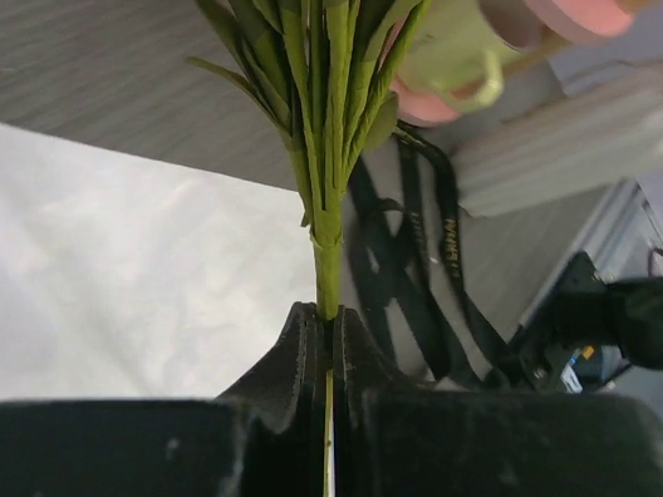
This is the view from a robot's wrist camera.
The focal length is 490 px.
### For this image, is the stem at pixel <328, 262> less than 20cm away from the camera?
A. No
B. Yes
B. Yes

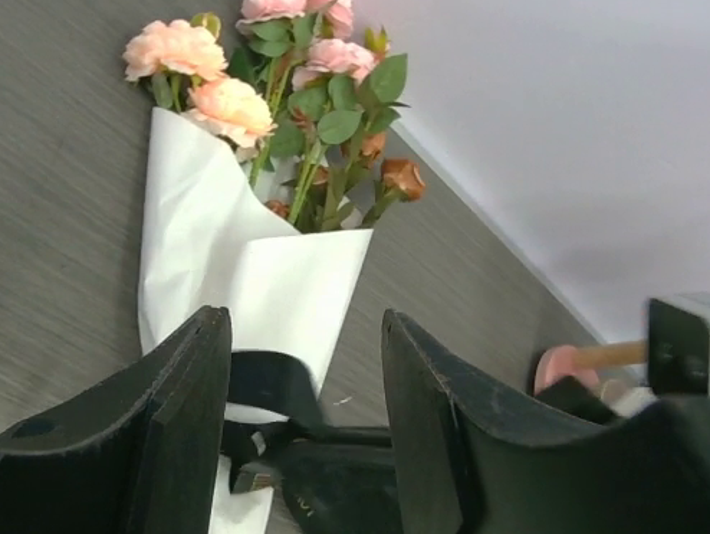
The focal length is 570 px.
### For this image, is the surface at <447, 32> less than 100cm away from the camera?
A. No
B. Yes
B. Yes

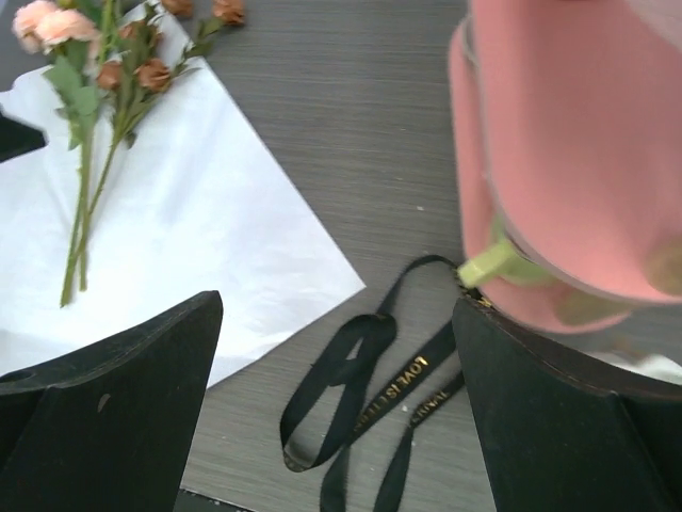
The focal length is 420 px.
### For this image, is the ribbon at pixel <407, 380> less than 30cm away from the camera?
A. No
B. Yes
A. No

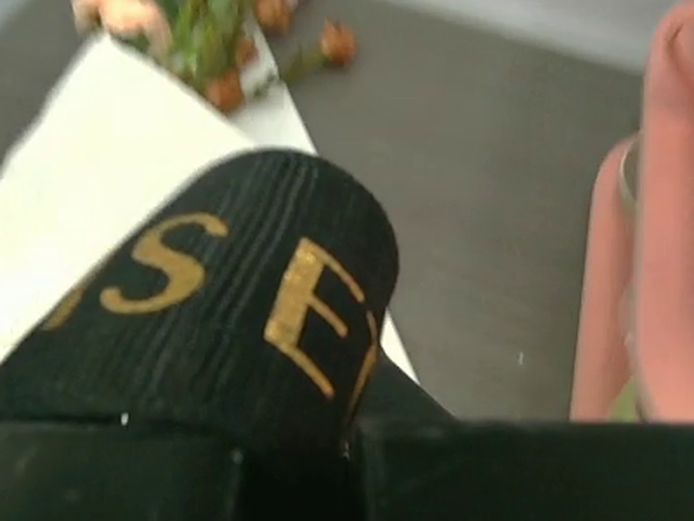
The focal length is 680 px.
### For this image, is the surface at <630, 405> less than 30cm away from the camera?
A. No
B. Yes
A. No

